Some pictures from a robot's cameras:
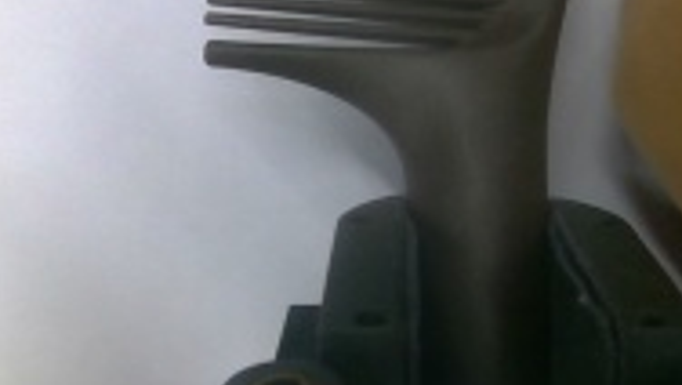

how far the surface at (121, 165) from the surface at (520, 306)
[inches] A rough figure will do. 3
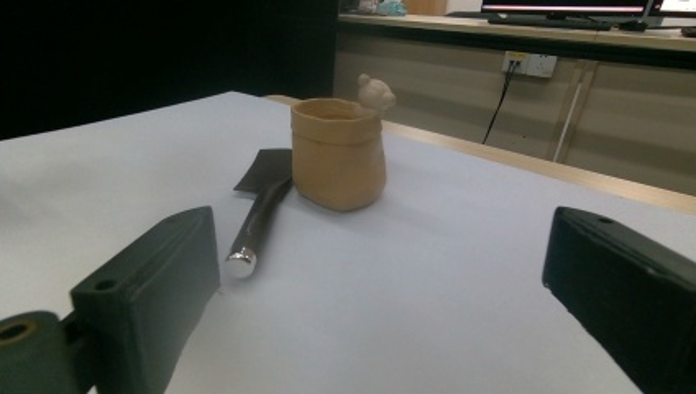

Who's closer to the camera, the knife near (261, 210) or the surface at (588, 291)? surface at (588, 291)
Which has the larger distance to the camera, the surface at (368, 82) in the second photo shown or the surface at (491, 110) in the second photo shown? surface at (491, 110) in the second photo shown
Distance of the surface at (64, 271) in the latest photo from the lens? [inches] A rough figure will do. 9
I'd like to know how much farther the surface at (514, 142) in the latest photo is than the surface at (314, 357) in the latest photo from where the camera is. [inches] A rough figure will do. 50
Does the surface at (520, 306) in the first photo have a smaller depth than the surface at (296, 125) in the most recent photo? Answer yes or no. Yes.
